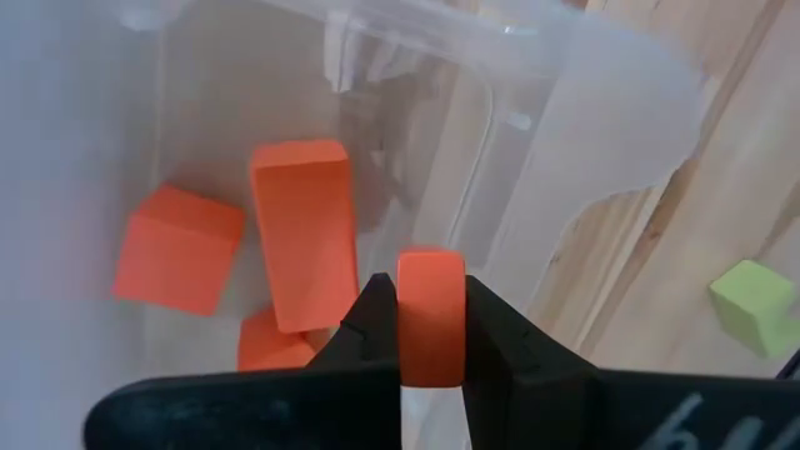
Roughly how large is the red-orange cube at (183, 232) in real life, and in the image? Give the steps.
Actual size ≈ 3.8 cm
Opposite edges: (160, 304), (197, 193)
Apparent size = √((197 − 160)² + (304 − 193)²) = 117 px
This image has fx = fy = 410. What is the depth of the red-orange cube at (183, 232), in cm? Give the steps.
Depth = focal length × actual size / apparent size = 410 × 3.8 / 117 = 13.3 cm
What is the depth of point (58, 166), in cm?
13.4
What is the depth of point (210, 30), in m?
0.129
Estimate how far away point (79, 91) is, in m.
0.127
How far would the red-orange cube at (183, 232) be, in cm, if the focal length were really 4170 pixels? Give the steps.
Depth = focal length × actual size / apparent size = 4170 × 3.8 / 117 = 135.4 cm
